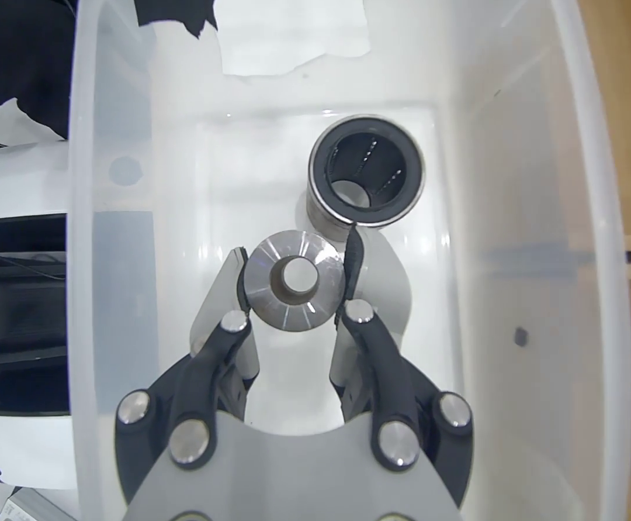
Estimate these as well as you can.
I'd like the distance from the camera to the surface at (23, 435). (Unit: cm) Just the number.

39.1

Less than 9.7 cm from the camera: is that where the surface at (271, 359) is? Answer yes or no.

No

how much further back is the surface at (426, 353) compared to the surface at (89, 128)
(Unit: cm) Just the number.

9.8

